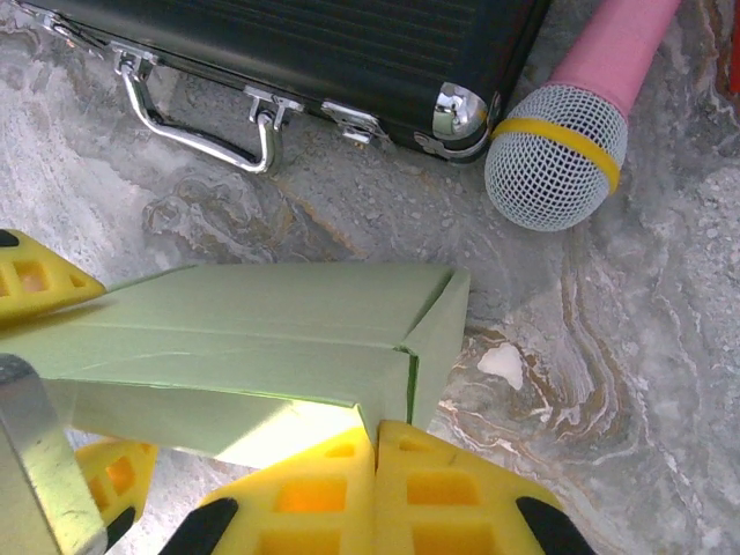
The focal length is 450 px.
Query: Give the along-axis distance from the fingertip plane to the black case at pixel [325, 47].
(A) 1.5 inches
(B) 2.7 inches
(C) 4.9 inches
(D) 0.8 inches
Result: C
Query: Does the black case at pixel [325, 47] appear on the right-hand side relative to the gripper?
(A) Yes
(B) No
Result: B
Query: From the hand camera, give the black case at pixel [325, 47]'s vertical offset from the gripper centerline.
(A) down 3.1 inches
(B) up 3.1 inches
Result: B
